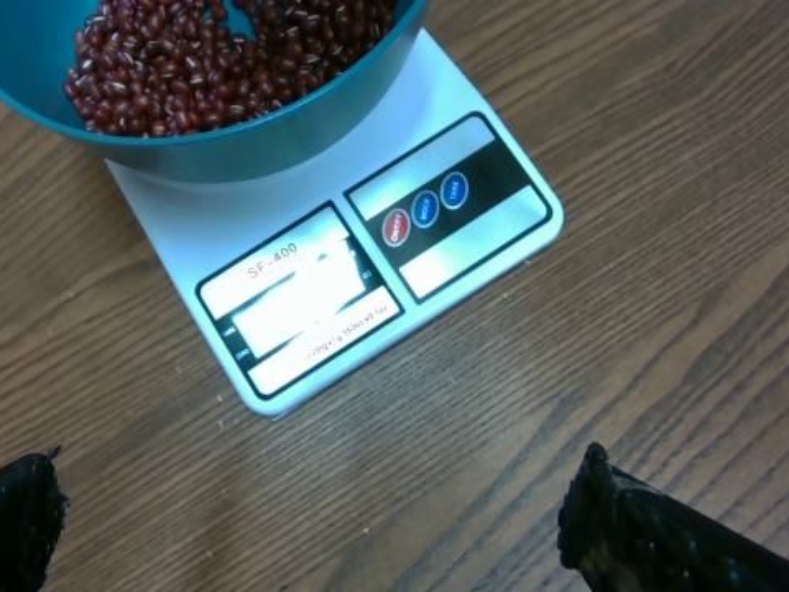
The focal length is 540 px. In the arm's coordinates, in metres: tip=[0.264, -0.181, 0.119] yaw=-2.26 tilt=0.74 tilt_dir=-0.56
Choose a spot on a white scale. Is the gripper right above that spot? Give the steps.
White scale: pixel (322, 254)
Spot straight below the gripper: (355, 467)
Gap right in the image ~ -0.011 m
Gap up in the image ~ 0.084 m
Image right, in the arm's axes = (cos(yaw), sin(yaw)) = (cos(-2.26), sin(-2.26)) = (-0.636, -0.772)
Image up, in the arm's axes = (-sin(yaw), cos(yaw)) = (0.772, -0.636)
Move = gap right * image right + gap up * image up = -0.011 * (-0.636, -0.772) + 0.084 * (0.772, -0.636) = (0.072, -0.045) m
Goal = tip + move = (0.264, -0.181) + (0.072, -0.045) = (0.336, -0.226) m
Distance to move = sqrt(0.072**2 + (-0.045)**2) = 0.085 m
Lined up (within 0.02 m)? 0.085 >= 0.02, so no
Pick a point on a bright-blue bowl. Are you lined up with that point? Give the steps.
Bright-blue bowl: pixel (12, 33)
Spot straight below the gripper: (355, 467)
Gap right in the image ~ -0.116 m
Gap up in the image ~ 0.149 m
Image right, in the arm's axes = (cos(yaw), sin(yaw)) = (cos(-2.26), sin(-2.26)) = (-0.636, -0.772)
Image up, in the arm's axes = (-sin(yaw), cos(yaw)) = (0.772, -0.636)
Move = gap right * image right + gap up * image up = -0.116 * (-0.636, -0.772) + 0.149 * (0.772, -0.636) = (0.189, -0.005) m
Goal = tip + move = (0.264, -0.181) + (0.189, -0.005) = (0.453, -0.186) m
Distance to move = sqrt(0.189**2 + (-0.005)**2) = 0.189 m
Lined up (within 0.02 m)? 0.189 >= 0.02, so no
